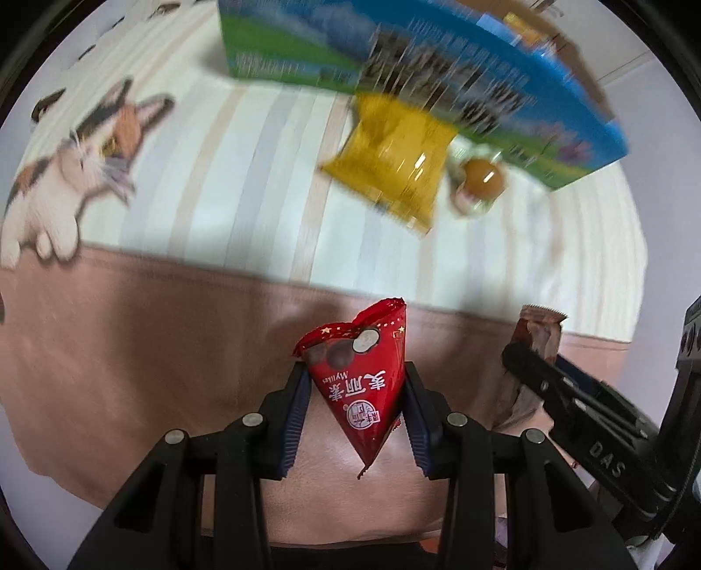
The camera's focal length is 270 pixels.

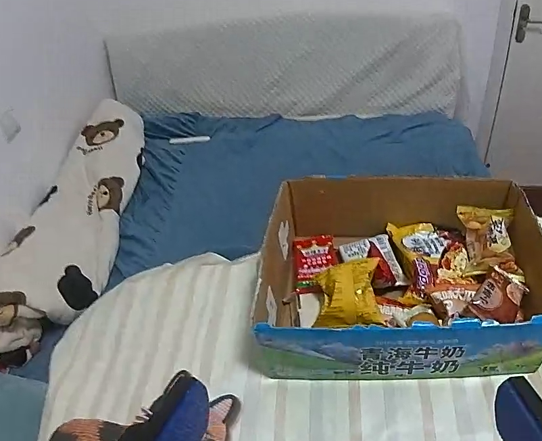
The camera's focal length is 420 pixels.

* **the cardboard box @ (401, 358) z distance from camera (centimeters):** 41.0
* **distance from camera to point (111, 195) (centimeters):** 129.3
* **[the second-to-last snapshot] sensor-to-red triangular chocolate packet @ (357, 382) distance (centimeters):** 9.4
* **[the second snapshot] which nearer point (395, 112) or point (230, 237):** point (230, 237)
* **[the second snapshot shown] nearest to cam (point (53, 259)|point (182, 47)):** point (53, 259)
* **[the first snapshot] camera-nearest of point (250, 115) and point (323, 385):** point (323, 385)
